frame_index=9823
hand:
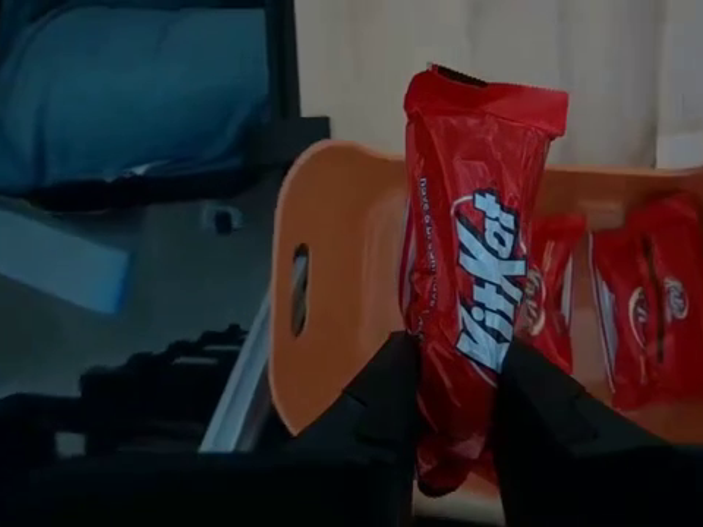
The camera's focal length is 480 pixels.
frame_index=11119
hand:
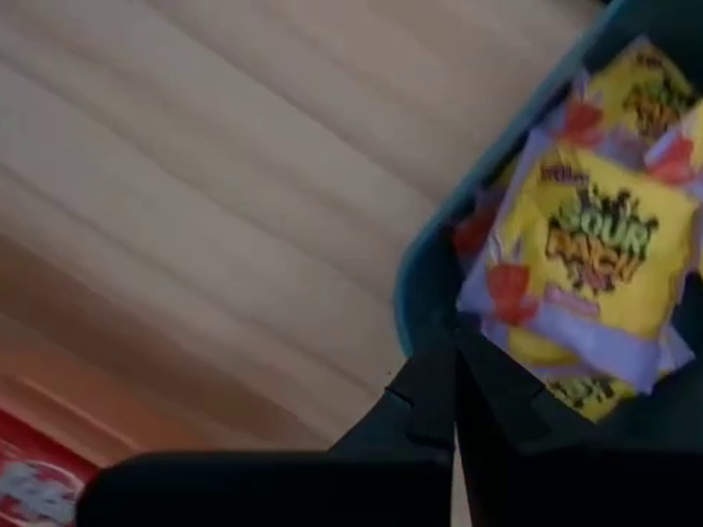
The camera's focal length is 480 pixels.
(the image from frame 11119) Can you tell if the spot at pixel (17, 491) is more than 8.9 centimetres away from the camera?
Yes.

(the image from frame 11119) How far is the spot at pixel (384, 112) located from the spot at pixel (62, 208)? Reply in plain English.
About 15.0 centimetres, straight-line.

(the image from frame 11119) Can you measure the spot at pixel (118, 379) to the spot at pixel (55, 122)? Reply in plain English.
Just about 11.8 centimetres.

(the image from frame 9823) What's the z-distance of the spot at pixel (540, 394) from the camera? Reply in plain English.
The spot at pixel (540, 394) sits about 6.9 centimetres away.

